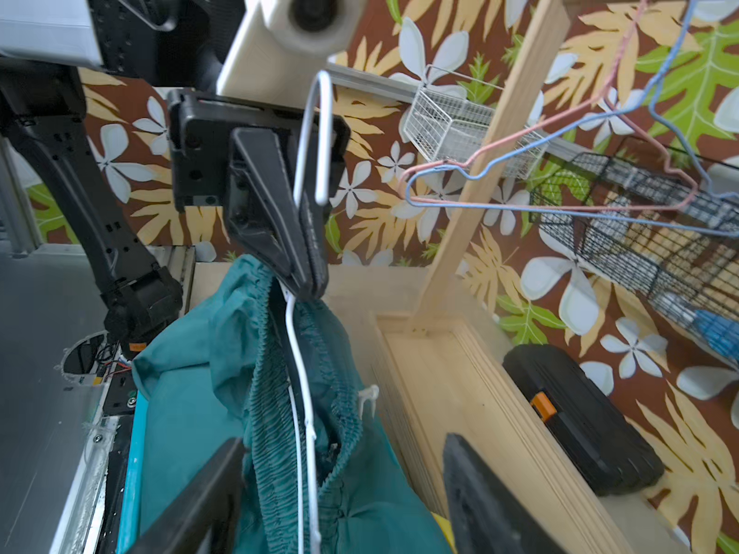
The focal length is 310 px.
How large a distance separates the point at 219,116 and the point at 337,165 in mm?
77

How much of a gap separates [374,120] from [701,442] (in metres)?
0.77

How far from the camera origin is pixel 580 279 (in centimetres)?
67.7

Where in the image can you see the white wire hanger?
[299, 364]

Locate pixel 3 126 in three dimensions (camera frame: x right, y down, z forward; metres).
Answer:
(-0.401, -0.154, 0.304)

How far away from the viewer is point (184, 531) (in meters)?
0.06

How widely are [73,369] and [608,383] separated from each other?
90.2 centimetres

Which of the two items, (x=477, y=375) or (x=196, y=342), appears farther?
(x=477, y=375)

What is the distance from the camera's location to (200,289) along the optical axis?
2.026ft

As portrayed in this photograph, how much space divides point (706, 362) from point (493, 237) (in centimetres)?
45.9

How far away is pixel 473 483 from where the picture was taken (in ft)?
0.26

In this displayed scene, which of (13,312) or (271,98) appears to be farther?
(13,312)

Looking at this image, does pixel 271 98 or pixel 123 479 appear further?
pixel 123 479

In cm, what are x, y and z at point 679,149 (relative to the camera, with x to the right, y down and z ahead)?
(46.6, -18.0, 51.6)

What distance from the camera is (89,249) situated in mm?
354

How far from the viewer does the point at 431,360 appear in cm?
64.0

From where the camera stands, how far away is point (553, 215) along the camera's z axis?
28.22 inches

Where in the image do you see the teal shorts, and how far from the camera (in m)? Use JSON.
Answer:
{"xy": [197, 398], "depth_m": 0.294}

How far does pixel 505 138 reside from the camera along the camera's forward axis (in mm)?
463
